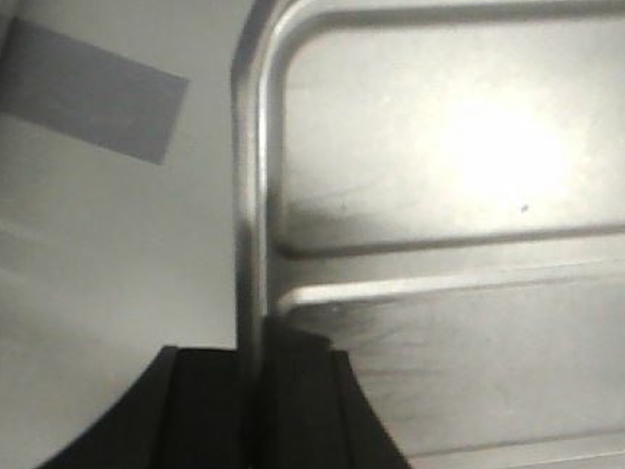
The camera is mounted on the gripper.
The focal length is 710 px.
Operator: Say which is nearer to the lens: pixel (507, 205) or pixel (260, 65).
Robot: pixel (260, 65)
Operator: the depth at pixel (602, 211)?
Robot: 15.1 cm
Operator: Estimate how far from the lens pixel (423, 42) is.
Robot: 13.7 cm
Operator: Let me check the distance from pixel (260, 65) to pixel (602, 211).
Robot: 7.6 cm
